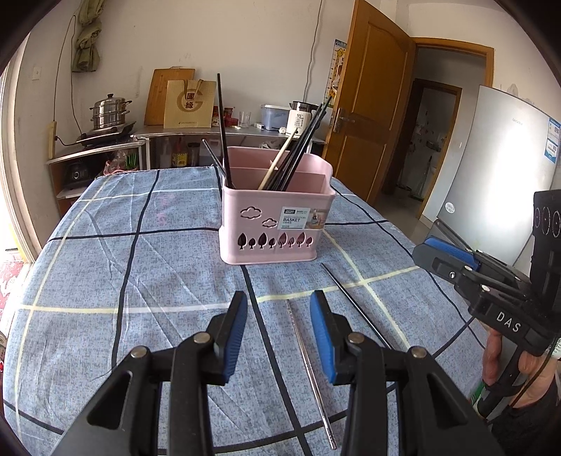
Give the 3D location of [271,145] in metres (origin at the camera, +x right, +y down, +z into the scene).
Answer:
(-0.043, -0.674, 1.416)

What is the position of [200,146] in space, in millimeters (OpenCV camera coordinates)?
(-544, -675, 1359)

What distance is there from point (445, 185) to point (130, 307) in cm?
311.0

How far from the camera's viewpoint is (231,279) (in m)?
0.268

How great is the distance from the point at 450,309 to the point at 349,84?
1.429 metres

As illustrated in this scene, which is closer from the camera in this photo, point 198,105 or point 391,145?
point 198,105

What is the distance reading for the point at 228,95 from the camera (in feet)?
4.240

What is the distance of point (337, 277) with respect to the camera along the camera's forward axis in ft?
1.000

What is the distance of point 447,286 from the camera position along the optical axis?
0.320 m

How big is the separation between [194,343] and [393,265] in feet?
1.202

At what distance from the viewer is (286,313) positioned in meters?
0.241

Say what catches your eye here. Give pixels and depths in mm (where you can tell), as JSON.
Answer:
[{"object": "pink utensil basket", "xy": [277, 225], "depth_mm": 279}, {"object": "black chopstick", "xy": [355, 304], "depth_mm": 265}, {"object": "steamer pot", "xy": [109, 112]}, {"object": "tablecloth", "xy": [123, 281], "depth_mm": 223}, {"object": "wooden door", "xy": [368, 105], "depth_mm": 1250}, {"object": "silver chopstick", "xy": [310, 372], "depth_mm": 186}]

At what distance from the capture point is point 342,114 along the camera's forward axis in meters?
1.227

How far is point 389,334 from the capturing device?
232 mm

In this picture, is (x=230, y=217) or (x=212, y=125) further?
(x=212, y=125)

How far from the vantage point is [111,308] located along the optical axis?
0.188m

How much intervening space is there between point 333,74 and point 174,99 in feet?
4.288

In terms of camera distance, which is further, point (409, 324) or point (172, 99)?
point (172, 99)
